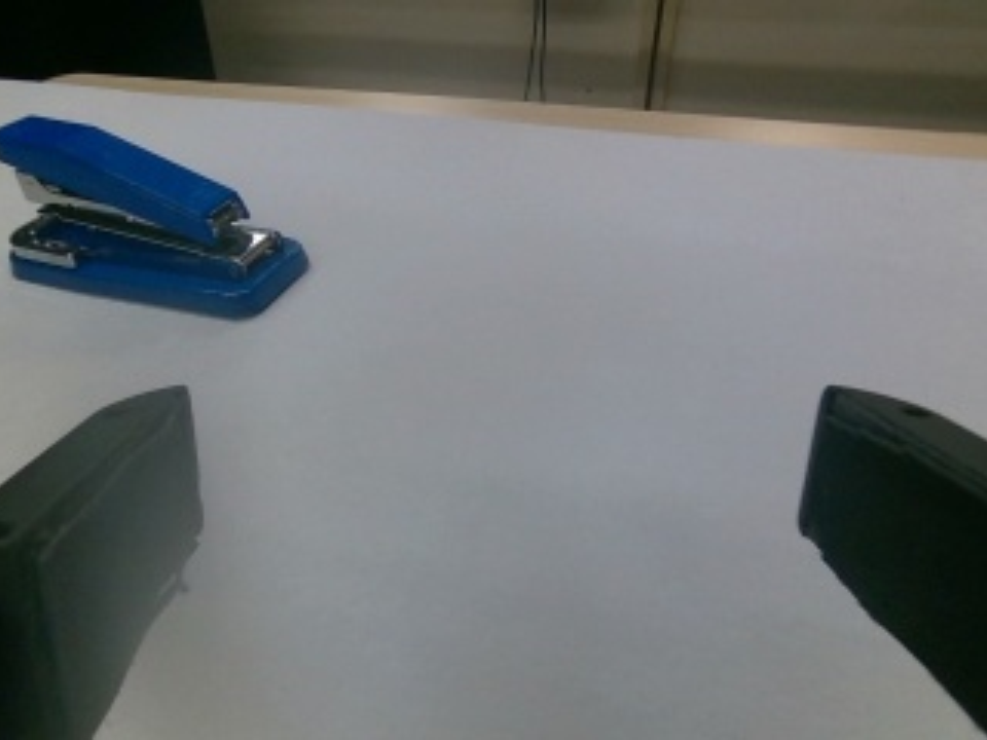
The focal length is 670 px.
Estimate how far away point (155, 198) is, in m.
0.256
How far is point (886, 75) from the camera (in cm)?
124.6
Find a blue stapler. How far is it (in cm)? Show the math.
Pixel: (137, 235)
Endpoints: (130, 300), (158, 155)
Apparent size = sqrt((158 - 130)^2 + (300 - 155)^2) = 148 px
True size ≈ 5.9 cm
Depth = focal length * true size / apparent size = 670 * 5.9 / 148 = 26.7 cm
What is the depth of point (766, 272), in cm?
26.0
